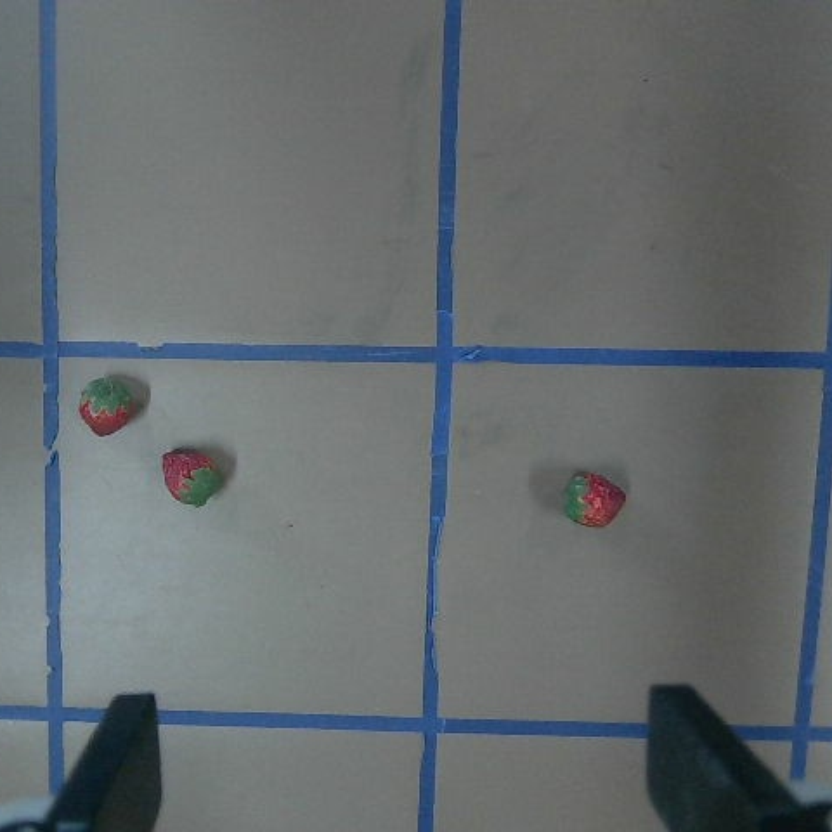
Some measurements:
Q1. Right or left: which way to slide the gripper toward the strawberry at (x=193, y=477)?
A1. left

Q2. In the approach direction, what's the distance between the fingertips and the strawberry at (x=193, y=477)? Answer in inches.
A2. 12.3 inches

